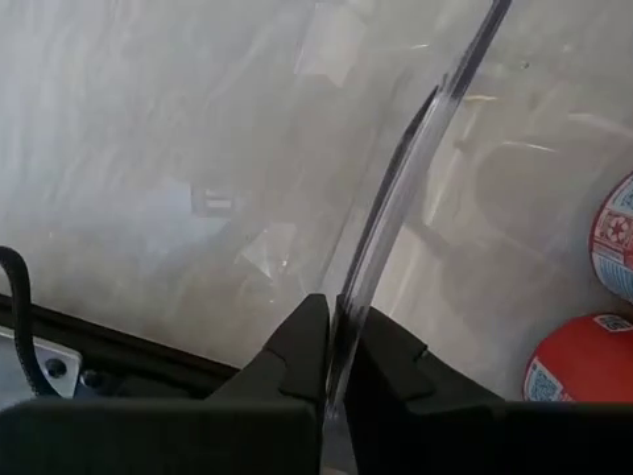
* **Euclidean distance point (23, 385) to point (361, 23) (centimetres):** 19.8
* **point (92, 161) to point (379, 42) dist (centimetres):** 12.5
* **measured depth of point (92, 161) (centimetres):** 17.4
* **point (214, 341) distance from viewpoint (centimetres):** 20.3
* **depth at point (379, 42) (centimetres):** 16.6
